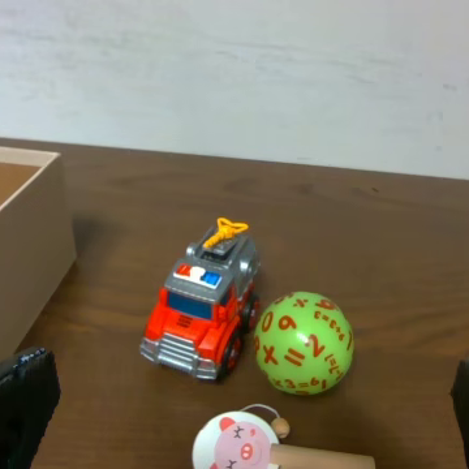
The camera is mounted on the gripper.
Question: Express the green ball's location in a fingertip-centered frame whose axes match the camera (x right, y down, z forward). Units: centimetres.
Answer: (3.1, 2.8, 15.6)

